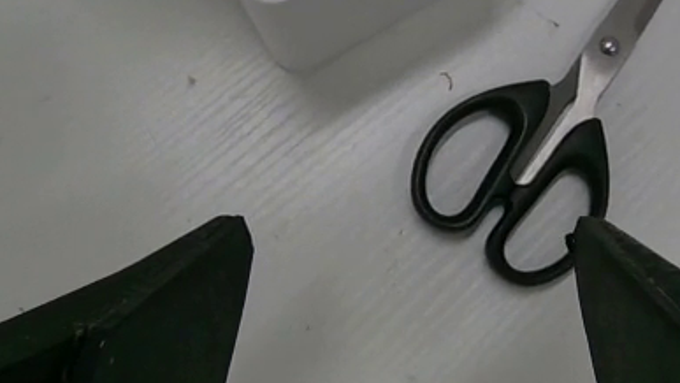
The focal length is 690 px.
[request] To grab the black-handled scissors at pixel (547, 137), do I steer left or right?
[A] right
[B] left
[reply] [A]
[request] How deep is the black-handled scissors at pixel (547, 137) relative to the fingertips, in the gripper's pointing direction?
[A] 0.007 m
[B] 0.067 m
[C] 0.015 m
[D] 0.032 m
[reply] [B]
